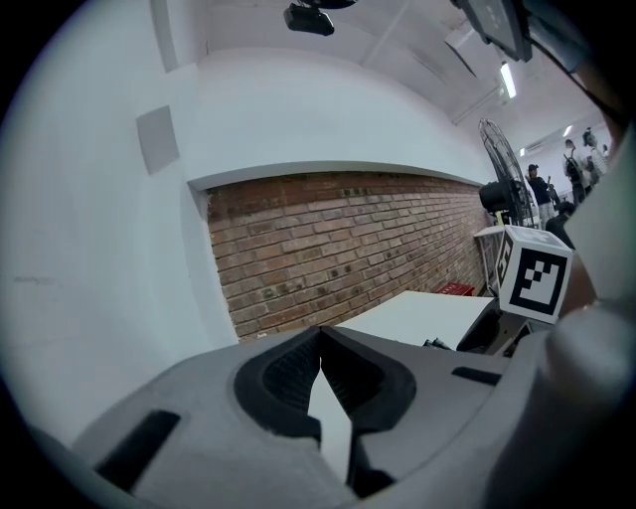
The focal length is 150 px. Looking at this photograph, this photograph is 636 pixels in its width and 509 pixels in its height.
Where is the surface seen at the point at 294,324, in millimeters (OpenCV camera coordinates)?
(-108, 328, 648)

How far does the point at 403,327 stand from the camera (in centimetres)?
35.1

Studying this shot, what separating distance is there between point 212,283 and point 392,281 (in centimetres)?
92.9

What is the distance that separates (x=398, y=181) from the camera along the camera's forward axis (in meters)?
0.996

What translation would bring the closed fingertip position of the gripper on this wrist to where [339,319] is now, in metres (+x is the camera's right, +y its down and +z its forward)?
(0.098, 0.280, 0.604)

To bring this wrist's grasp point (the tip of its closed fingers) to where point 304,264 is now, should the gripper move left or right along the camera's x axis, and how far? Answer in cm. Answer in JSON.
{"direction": "left", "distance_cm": 7.2}

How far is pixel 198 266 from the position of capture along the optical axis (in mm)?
455

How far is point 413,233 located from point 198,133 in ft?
4.553

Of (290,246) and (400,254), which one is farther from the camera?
(400,254)

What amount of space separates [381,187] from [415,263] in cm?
57.6

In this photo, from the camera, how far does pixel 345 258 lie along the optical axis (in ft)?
2.526

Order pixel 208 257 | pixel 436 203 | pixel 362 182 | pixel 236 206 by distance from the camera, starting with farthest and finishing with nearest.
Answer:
pixel 436 203, pixel 362 182, pixel 236 206, pixel 208 257

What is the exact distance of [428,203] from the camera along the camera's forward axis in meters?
1.082

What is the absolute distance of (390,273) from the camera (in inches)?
33.15

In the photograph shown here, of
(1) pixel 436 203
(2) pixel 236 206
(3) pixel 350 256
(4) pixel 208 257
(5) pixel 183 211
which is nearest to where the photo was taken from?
(5) pixel 183 211

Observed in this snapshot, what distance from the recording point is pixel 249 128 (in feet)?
1.780

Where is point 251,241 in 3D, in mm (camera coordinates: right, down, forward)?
(-301, -57, 647)

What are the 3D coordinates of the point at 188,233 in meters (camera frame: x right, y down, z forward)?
(-0.459, -0.072, 0.430)

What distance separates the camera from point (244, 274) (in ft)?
2.030

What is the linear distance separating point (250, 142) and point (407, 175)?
1164 millimetres

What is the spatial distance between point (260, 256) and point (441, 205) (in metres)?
1.594

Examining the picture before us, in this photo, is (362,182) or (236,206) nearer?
(236,206)

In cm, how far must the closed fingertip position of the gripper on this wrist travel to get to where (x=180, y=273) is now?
50.3

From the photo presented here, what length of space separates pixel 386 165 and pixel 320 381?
105.6 cm

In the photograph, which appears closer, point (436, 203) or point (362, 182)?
point (362, 182)

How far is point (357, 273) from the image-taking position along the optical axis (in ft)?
2.551

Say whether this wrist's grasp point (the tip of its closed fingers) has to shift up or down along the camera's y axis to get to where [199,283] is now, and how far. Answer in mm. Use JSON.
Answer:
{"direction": "down", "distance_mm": 50}
